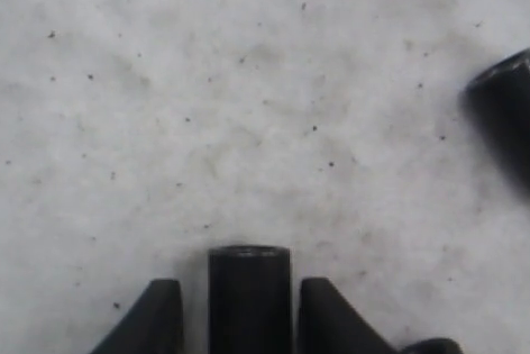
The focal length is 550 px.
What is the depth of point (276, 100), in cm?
12.7
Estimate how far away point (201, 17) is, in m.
0.126
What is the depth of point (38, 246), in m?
0.118
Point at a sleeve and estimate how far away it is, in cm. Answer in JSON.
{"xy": [252, 338], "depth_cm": 10.8}
